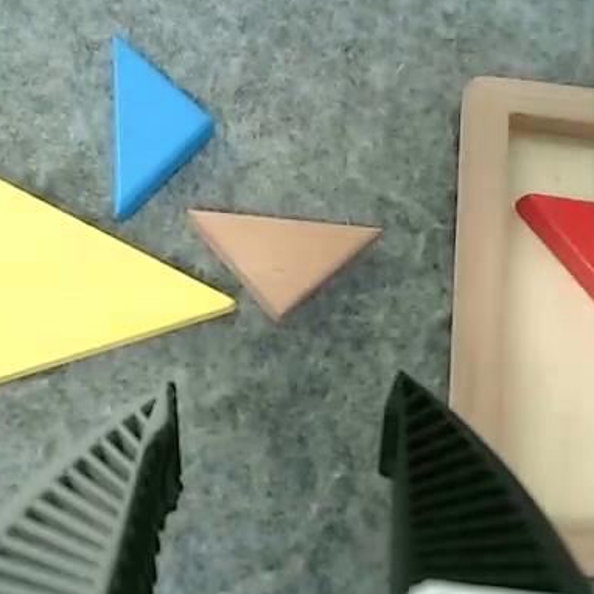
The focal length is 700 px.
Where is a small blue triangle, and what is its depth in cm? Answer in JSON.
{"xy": [153, 126], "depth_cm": 16.4}
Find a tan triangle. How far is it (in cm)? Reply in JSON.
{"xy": [283, 255], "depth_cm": 16.1}
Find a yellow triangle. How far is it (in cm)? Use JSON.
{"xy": [28, 272], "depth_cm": 15.7}
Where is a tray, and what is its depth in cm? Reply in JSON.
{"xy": [485, 330], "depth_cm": 16.1}
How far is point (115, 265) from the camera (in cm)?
15.8
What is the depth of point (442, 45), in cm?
17.3
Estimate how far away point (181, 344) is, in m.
0.160
